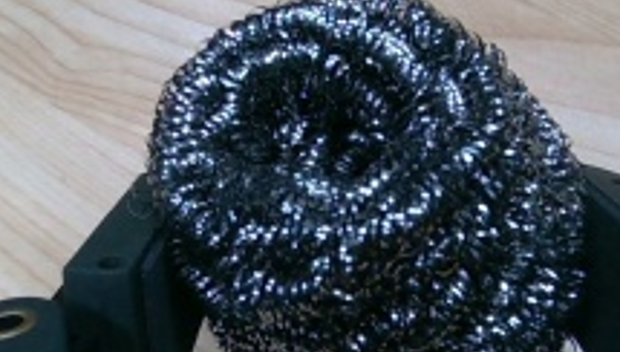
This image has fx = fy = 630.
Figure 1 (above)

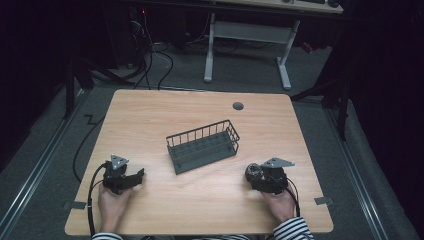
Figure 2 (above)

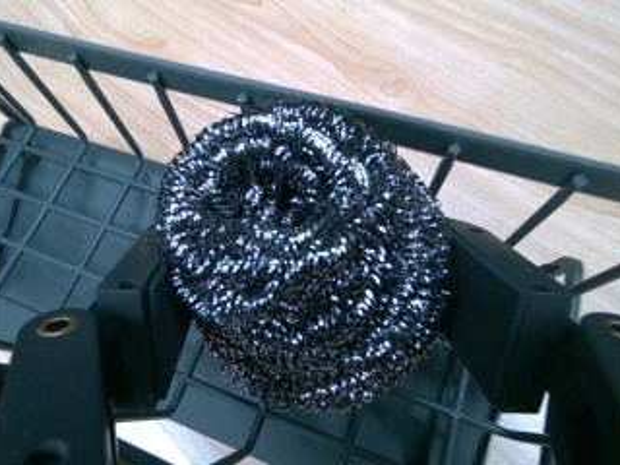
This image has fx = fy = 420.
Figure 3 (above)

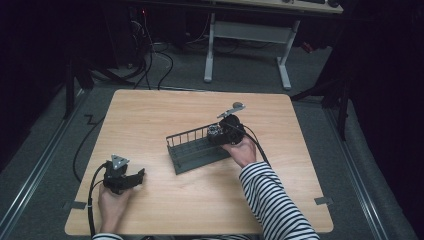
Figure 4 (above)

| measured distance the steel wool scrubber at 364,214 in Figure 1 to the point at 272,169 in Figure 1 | 0.014 m |
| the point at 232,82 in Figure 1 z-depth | 0.079 m |
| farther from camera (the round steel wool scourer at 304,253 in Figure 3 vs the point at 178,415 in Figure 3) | the point at 178,415 in Figure 3 |
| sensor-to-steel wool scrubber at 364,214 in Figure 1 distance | 0.067 m |
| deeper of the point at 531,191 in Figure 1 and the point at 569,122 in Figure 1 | the point at 569,122 in Figure 1 |
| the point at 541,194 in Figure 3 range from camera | 0.207 m |
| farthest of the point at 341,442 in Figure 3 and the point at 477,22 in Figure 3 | the point at 477,22 in Figure 3 |
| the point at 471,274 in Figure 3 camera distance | 0.083 m |
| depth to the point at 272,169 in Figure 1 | 0.075 m |
